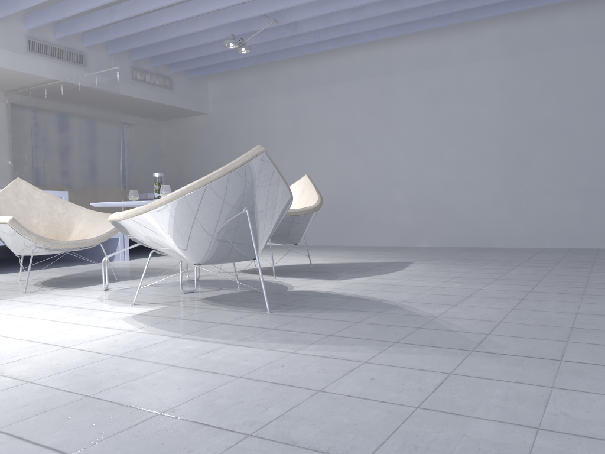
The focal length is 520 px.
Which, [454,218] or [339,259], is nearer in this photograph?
[339,259]

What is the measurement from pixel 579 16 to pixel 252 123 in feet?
14.0

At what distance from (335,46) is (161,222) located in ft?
15.5

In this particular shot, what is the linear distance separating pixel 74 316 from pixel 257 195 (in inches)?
39.4

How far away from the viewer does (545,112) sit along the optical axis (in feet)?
18.5

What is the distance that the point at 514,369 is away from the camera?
4.72 feet

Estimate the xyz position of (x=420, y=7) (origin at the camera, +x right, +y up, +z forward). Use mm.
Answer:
(1236, 2301, 5493)

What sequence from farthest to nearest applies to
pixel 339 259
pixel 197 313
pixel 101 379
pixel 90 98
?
pixel 90 98 > pixel 339 259 > pixel 197 313 > pixel 101 379

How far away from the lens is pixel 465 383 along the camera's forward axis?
1336 millimetres

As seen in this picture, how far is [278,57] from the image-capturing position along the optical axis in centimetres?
682

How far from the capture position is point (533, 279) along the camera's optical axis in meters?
3.23

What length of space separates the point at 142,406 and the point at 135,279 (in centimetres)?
267

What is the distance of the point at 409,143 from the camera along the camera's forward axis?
21.1 feet

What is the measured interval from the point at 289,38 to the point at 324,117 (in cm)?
115

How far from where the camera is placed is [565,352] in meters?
1.60

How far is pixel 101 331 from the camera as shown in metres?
2.05

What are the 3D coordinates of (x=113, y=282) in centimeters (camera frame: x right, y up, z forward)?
(-130, -38, 360)

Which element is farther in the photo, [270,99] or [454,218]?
[270,99]

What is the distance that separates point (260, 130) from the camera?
7.56 meters

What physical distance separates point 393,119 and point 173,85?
10.3 feet

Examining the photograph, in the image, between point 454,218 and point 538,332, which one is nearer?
point 538,332

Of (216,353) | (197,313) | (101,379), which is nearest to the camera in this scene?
(101,379)

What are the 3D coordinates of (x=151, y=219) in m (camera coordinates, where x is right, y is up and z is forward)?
(-0.67, 0.04, 2.34)
